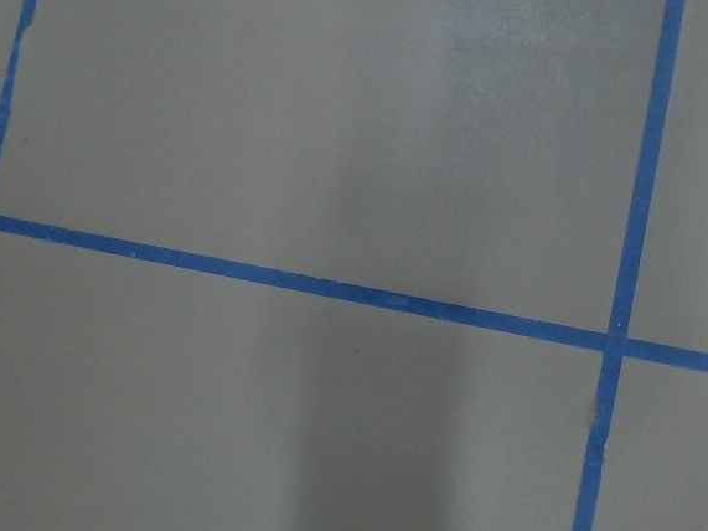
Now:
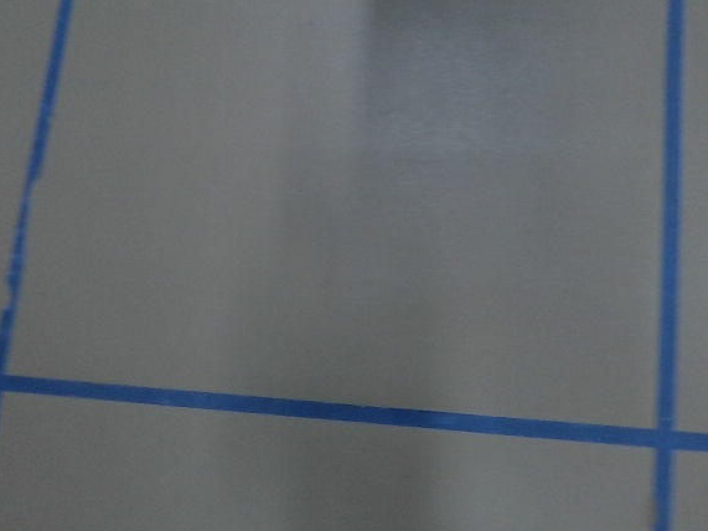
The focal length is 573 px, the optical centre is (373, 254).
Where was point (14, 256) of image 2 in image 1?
[2, 100]
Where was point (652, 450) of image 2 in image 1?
[601, 354]
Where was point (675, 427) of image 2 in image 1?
[627, 334]
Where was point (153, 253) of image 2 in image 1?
[132, 109]
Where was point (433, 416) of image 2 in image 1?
[386, 296]
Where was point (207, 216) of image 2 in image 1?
[188, 77]
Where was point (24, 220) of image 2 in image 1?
[14, 65]
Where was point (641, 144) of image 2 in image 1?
[640, 41]
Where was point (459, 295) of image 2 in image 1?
[428, 180]
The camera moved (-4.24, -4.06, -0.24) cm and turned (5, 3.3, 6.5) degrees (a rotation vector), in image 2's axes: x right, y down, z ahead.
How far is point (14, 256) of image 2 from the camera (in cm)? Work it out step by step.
In image 1: (2, 100)
Lens distortion: small
With the camera's turn undone = (2, 100) rotated by (-5, -3.3, -6.5) degrees = (-53, 193)
Parallax in x = -53 - 14 = -67 px
Pixels from centre = -53 - 373 = -426 px
Depth = (focal length * move right - pixels from centre * move ahead) / parallax = (573 * (-4.24) - (-426) * (-0.24)) / (-67) = (-2429.52 - 102.24) / (-67) = -2531.76 / (-67) = 37.8 cm
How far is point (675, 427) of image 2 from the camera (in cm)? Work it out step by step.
In image 1: (627, 334)
Lens distortion: small
With the camera's turn undone = (627, 334) rotated by (-5, -3.3, -6.5) degrees = (602, 356)
Parallax in x = 602 - 675 = -73 px
Pixels from centre = 602 - 373 = 229 px
Depth = (focal length * move right - pixels from centre * move ahead) / parallax = (573 * (-4.24) - 229 * (-0.24)) / (-73) = (-2429.52 - (-54.96)) / (-73) = -2374.56 / (-73) = 32.5 cm
